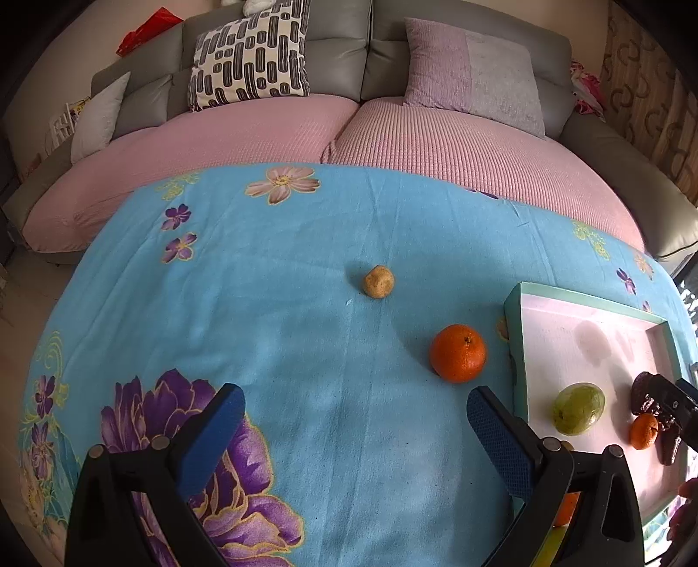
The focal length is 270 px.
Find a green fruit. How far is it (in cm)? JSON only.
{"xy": [570, 420], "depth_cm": 12.2}
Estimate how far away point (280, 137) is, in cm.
39.5
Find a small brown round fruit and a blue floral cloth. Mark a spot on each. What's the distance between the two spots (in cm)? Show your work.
Small brown round fruit: pixel (379, 282), depth ≈ 19.6 cm
Blue floral cloth: pixel (219, 276), depth ≈ 21.2 cm
Gap in the image plane ≈ 13.7 cm
Depth gap = 21.2 − 19.6 = 1.6 cm
Total distance = √(gap in the image plane² + depth gap²) = √(13.7² + 1.6²) = 13.8 cm
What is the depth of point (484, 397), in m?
0.096
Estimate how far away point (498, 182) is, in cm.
33.6
